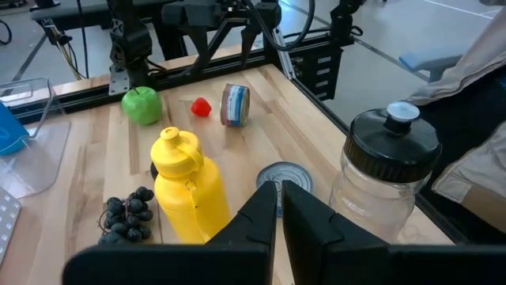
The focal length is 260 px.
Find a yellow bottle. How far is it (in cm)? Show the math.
Position in the image: (184, 188)
Edges: (157, 201), (217, 166)
Apparent span = sqrt((217 - 157)^2 + (201 - 166)^2) = 69 px
Real span ≈ 7.1 cm
Distance = focal length * real span / apparent span = 260 * 7.1 / 69 = 26.8 cm
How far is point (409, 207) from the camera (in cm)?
21.6
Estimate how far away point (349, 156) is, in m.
0.20
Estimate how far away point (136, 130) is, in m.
0.56
